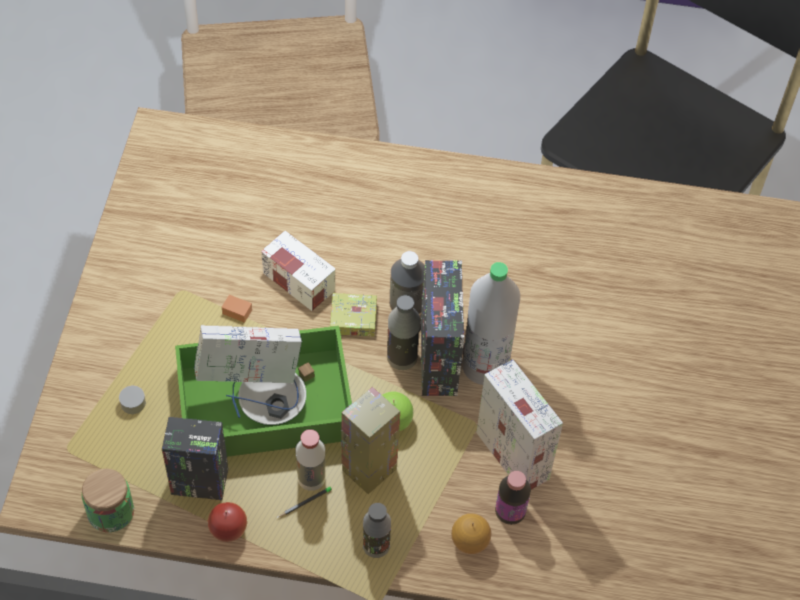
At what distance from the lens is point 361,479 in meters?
2.689

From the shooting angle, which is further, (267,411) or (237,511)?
(267,411)

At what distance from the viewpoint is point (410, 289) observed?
2844mm

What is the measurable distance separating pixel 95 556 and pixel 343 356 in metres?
0.972

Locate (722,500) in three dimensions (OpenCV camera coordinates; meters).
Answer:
(0.572, 0.356, 2.726)

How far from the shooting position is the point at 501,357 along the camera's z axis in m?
2.775

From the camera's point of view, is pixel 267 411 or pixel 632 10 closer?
pixel 267 411

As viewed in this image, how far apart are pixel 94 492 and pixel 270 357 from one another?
0.387m

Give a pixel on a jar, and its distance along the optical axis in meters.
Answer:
[107,500], 2.587 meters

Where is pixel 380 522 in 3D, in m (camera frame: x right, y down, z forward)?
(-0.032, 0.370, 2.552)

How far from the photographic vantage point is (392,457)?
268.3 cm

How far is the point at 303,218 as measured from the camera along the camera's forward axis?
9.999ft

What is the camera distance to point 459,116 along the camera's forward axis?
13.649 ft

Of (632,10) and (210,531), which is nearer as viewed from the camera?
(210,531)

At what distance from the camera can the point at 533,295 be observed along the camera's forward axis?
2.961 meters

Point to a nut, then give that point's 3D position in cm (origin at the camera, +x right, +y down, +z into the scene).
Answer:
(275, 399), at (-22.5, 18.0, 277.7)

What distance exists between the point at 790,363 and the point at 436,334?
71.1 cm

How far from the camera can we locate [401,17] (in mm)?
4360

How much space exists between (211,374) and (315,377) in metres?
0.212
